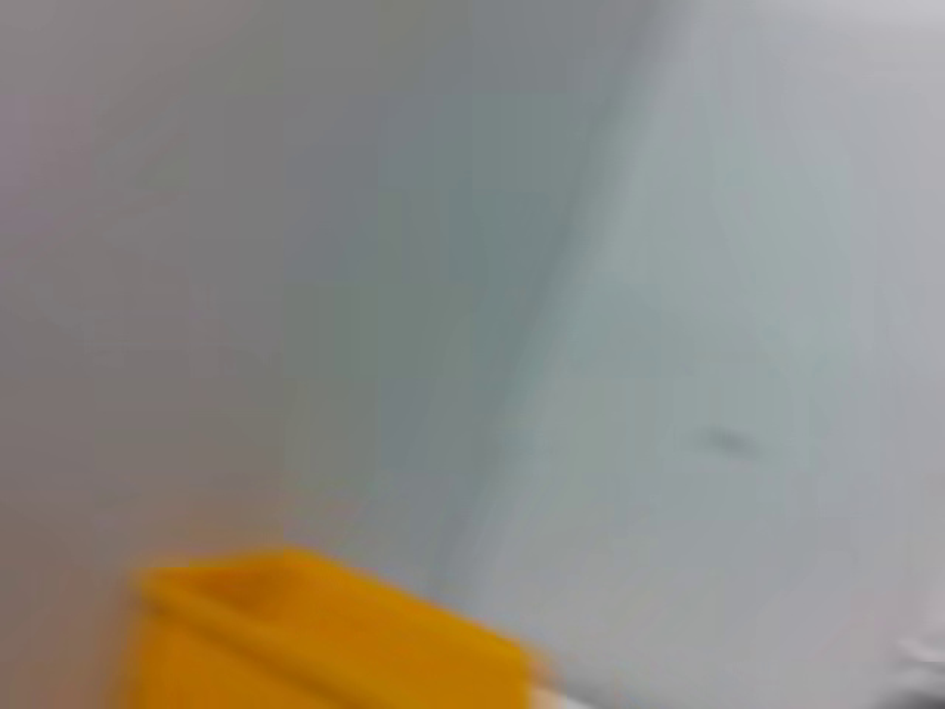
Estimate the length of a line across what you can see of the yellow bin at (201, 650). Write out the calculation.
Real span ≈ 19.3 cm
Edge pixels: (141, 629), (483, 629)
Apparent span = 483 − 141 = 342 px
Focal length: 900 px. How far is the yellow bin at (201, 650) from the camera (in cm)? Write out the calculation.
Depth = focal length × real span ÷ apparent span = 900 × 19.3 ÷ 342 = 50.8 cm
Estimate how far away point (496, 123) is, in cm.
64.1
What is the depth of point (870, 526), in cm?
77.0
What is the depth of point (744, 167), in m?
0.83
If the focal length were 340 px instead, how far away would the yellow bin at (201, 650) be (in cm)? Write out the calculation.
Depth = focal length × real span ÷ apparent span = 340 × 19.3 ÷ 342 = 19.2 cm
